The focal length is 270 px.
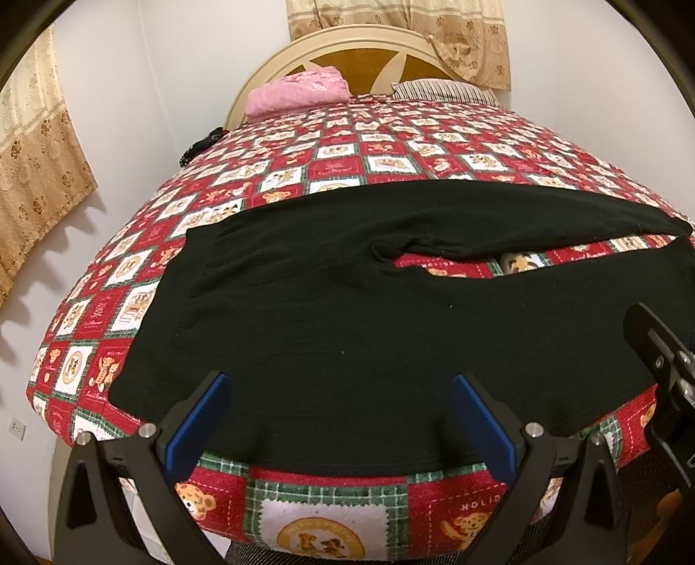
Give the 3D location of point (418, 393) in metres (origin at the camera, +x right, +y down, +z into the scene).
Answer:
(0.051, 0.063, 0.161)

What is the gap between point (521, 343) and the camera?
0.17 metres

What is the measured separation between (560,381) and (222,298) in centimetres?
30.4

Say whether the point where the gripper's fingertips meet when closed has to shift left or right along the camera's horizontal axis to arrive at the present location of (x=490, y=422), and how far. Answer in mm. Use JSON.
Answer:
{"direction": "right", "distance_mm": 51}

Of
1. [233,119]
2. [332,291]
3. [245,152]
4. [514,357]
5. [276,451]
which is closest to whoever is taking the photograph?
[276,451]

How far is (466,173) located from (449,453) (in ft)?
1.30

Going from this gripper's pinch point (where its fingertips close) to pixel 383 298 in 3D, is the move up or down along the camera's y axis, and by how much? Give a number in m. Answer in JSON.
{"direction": "up", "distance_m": 0.034}

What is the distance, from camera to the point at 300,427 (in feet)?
0.50

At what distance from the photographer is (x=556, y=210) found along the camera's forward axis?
0.25 m

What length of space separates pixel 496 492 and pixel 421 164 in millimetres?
448

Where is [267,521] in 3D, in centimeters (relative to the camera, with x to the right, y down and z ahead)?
(-4.1, 12.8, 10.8)

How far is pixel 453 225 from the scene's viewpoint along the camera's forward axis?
0.28m

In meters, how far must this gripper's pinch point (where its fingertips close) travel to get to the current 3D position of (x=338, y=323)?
0.09

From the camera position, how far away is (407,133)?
22.01 inches

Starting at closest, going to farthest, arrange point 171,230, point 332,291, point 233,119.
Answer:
point 332,291
point 171,230
point 233,119

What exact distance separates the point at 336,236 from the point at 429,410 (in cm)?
20.8

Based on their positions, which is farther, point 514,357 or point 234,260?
point 234,260

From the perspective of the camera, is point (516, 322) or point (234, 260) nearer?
point (516, 322)

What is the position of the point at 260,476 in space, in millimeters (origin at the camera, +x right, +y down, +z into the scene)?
(-47, 107, 129)

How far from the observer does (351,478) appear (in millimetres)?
125

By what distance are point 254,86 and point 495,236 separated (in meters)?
1.93

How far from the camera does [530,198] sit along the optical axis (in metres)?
0.28

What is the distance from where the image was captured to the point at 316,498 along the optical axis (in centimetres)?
11.8

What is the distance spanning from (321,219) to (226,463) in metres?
0.28

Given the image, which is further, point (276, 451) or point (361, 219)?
point (361, 219)

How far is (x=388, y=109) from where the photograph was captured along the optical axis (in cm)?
88.6

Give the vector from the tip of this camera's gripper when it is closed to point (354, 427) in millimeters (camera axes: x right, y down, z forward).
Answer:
(10, 44, 20)
